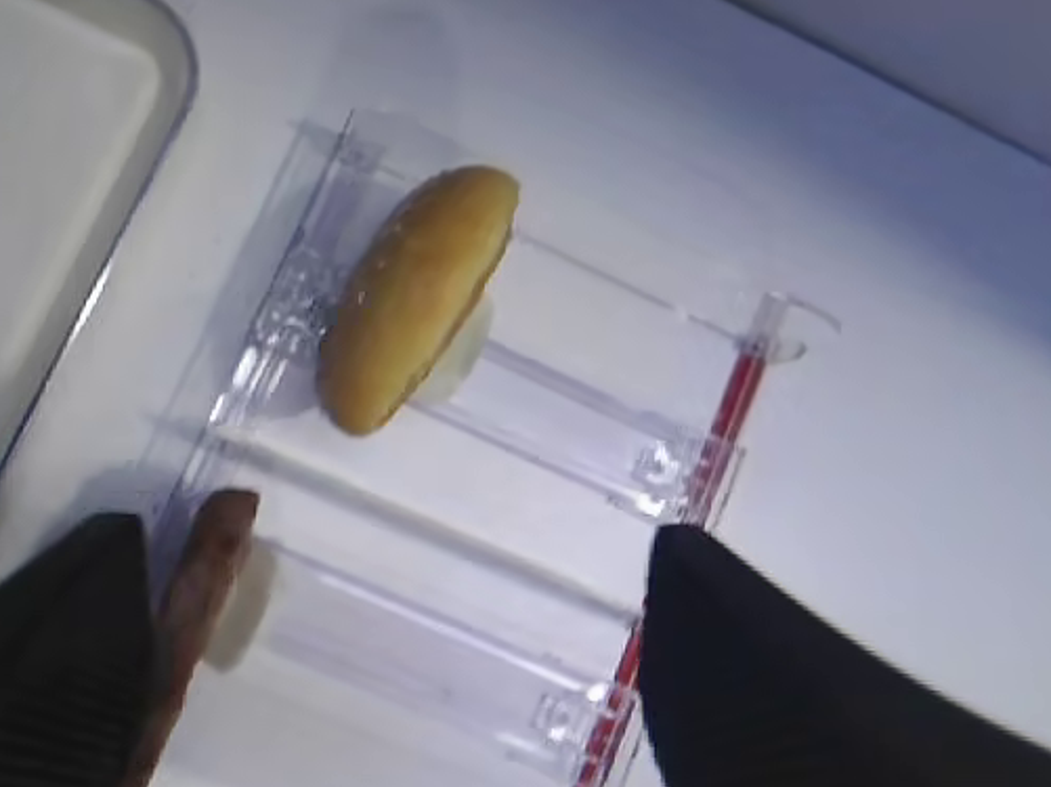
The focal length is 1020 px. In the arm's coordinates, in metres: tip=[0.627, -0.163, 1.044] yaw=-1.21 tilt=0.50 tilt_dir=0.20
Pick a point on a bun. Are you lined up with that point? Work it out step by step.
Bun: at (426, 267)
Where the gripper would land: (342, 506)
Gap right in the picture ≈ 0.019 m
Gap up in the picture ≈ 0.068 m
Picture right, in the arm's axes = (cos(yaw), sin(yaw)) = (cos(-1.21), sin(-1.21)) = (0.353, -0.936)
Picture up, in the arm's axes = (-sin(yaw), cos(yaw)) = (0.936, 0.353)
Move = gap right × picture right + gap up × picture up = 0.019 × (0.353, -0.936) + 0.068 × (0.936, 0.353) = (0.070, 0.006) m
Target = tip + move = (0.627, -0.163) + (0.070, 0.006) = (0.697, -0.157) m
Distance to move = √(0.070² + 0.006²) = 0.070 m
Lined up (within 0.02 m)? 0.070 ≥ 0.02, so no
